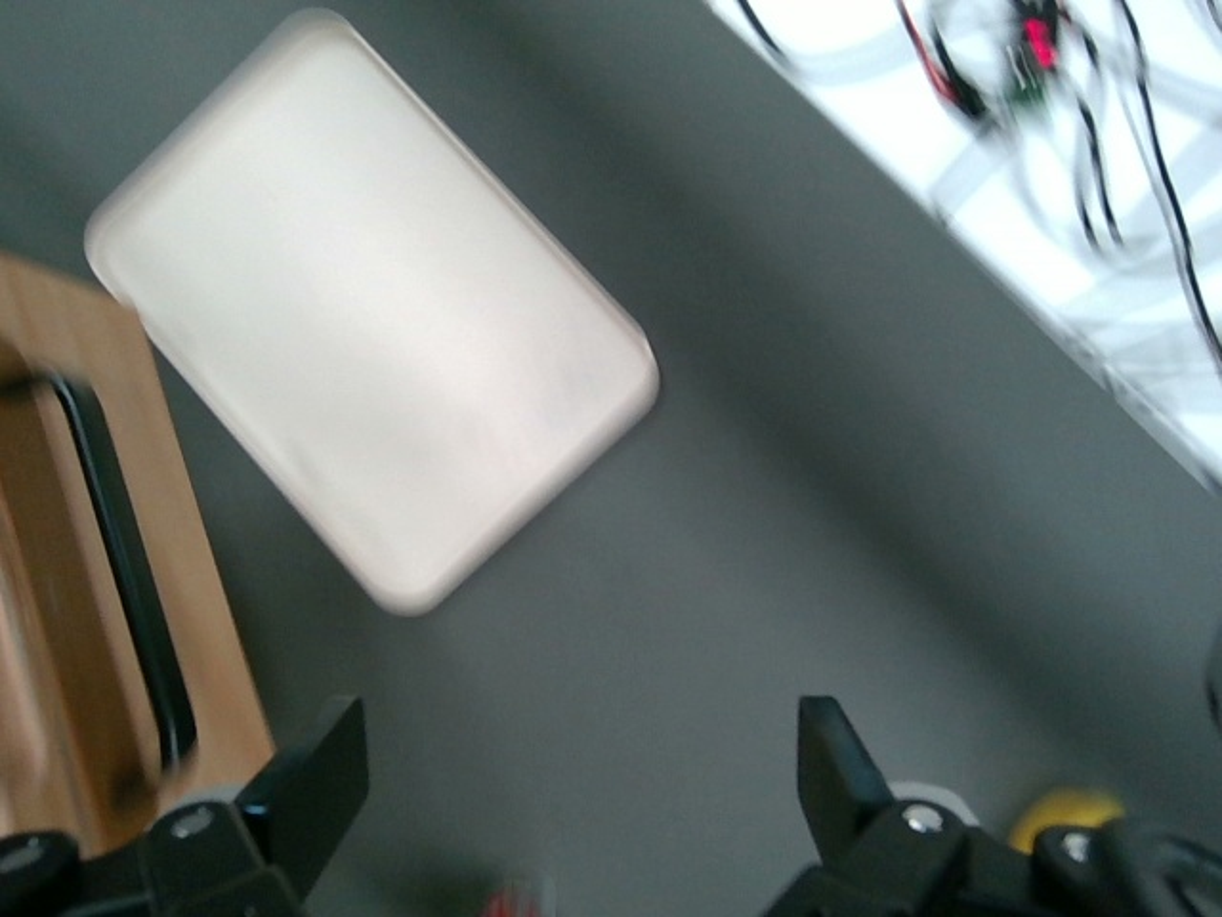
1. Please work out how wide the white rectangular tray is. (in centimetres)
27.1cm
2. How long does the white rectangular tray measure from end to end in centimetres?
39.4cm
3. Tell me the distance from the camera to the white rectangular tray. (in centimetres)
54.1cm
